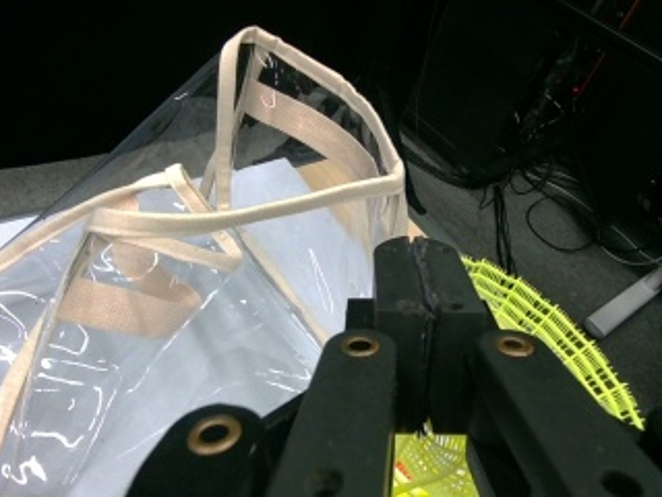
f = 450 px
> What's the distance from my viewpoint to pixel x=116, y=81?
114.3 cm
> Work out which of pixel x=598, y=255 and pixel x=187, y=377 is closer to the camera.
pixel x=187, y=377
> Find the distance between pixel x=276, y=253 and the camera.
43.0 cm
> Pixel x=377, y=104: how much farther than pixel x=334, y=363?
134.5 cm
> In this picture, how far from the camera is pixel x=485, y=162?
156.5 cm
> Estimate, in the real 3D scene, the distance from pixel x=334, y=363 to pixel x=187, y=377.
30.2 cm
